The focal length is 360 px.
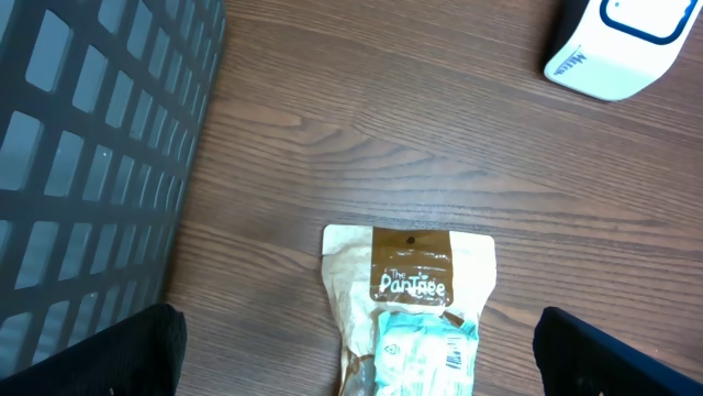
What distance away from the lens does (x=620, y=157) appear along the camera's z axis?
0.357 m

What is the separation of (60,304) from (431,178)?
0.285m

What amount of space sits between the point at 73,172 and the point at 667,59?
42.9cm

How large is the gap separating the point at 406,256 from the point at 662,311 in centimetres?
26.5

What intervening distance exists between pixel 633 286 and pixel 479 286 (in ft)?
0.554

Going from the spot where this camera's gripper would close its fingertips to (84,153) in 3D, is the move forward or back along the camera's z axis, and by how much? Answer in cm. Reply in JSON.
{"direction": "forward", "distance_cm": 5.7}

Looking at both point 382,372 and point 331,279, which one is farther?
point 331,279

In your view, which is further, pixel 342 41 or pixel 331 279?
pixel 342 41

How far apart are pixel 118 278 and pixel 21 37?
14.1 centimetres

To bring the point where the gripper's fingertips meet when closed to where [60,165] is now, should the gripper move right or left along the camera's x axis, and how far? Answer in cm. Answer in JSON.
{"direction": "left", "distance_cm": 11.5}

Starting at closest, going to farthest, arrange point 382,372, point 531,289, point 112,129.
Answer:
point 112,129, point 382,372, point 531,289

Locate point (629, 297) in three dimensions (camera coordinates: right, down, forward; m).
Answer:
(0.269, 0.096, 0.343)

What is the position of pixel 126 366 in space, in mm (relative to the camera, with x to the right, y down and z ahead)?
(-47, 35, 74)

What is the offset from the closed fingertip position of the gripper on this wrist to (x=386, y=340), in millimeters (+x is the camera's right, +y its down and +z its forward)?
(27, 75, 179)

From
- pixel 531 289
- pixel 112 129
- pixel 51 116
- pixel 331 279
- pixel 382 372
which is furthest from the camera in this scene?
pixel 531 289

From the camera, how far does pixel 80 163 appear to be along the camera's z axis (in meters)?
0.152

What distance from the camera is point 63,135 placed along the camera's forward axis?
0.452 feet

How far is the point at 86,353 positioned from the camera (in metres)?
0.066

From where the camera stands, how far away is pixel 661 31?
0.297 meters

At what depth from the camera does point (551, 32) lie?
36.8cm

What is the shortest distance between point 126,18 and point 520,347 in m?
0.382

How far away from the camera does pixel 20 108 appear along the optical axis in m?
0.116

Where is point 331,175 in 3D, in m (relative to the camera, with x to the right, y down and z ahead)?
(-0.020, -0.022, 0.339)

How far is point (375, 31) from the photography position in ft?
1.171

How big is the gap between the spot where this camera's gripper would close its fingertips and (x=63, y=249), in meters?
0.137

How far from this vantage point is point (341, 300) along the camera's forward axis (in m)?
0.298
